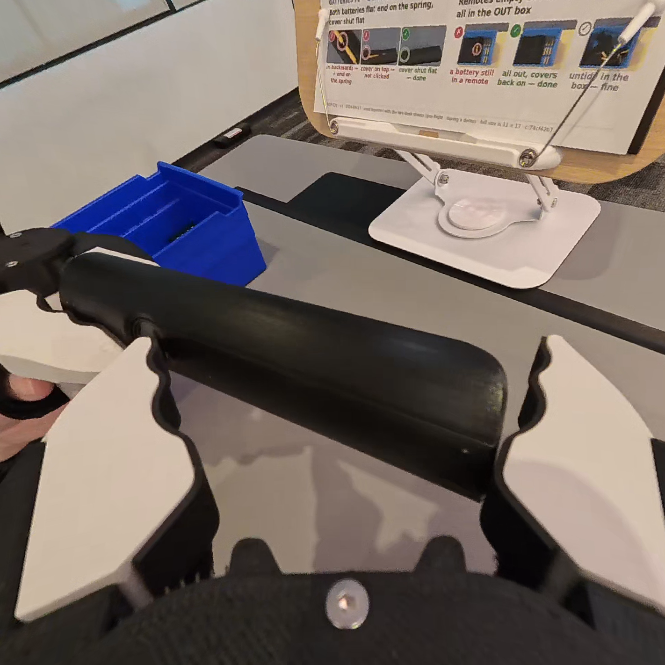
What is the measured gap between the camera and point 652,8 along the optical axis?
19.0 cm

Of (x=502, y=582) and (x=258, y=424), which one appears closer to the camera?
(x=502, y=582)

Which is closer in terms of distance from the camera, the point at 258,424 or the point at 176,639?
the point at 176,639

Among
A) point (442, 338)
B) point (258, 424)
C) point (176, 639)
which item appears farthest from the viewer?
point (258, 424)

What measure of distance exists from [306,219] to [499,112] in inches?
12.40

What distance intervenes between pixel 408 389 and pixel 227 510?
0.868 feet

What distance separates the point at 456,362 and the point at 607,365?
0.274 metres

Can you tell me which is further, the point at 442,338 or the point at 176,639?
the point at 442,338

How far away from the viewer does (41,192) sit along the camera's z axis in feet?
7.822

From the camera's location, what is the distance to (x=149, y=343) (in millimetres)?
115

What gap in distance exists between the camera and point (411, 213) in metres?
0.477

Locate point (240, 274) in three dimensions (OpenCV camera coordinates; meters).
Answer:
(-0.108, -0.069, 0.462)

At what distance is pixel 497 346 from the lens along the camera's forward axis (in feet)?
1.066

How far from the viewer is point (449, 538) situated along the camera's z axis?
0.194 feet

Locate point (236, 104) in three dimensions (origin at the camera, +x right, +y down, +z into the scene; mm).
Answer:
(-715, -1732, 2964)

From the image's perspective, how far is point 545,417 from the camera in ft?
0.270

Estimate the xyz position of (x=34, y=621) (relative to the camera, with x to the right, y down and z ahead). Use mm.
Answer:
(-41, 40, 54)

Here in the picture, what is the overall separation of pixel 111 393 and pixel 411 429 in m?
0.074

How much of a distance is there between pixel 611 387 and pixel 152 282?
143 mm

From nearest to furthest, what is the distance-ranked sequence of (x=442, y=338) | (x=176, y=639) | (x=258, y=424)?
1. (x=176, y=639)
2. (x=442, y=338)
3. (x=258, y=424)

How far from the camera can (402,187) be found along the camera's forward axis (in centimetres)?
52.8

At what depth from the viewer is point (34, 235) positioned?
21.8cm

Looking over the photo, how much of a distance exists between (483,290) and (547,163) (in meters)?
0.140
